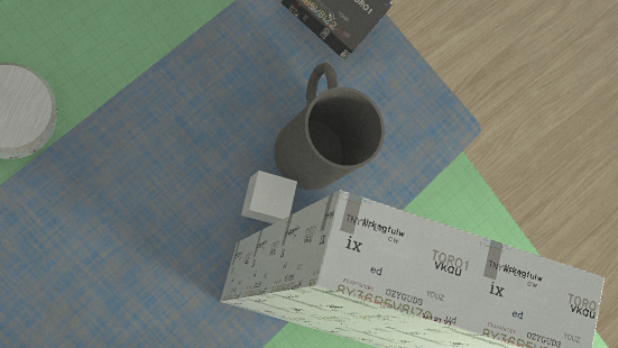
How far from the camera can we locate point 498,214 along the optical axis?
2.872 feet

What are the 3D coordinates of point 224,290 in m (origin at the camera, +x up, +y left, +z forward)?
(-0.112, 0.081, 0.765)

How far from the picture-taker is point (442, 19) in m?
1.786

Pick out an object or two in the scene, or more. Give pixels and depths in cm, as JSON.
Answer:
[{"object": "mug", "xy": [332, 134], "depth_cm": 83.2}, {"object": "box", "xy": [337, 2], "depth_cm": 83.4}, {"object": "can", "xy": [7, 110], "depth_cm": 71.5}, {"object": "cube", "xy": [268, 198], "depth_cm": 76.3}]

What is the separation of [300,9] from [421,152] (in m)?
0.198

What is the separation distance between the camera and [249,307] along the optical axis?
0.742 m

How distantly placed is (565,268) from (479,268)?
0.062 meters

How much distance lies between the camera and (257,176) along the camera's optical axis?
2.507 feet

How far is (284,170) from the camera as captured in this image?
2.617 feet

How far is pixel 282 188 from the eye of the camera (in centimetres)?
76.9

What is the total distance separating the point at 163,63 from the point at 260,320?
0.273 meters

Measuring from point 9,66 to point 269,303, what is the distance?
32.2cm

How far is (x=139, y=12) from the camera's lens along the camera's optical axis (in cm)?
80.3

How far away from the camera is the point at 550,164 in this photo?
1797 mm

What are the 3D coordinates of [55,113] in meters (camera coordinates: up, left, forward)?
(0.055, 0.233, 0.731)
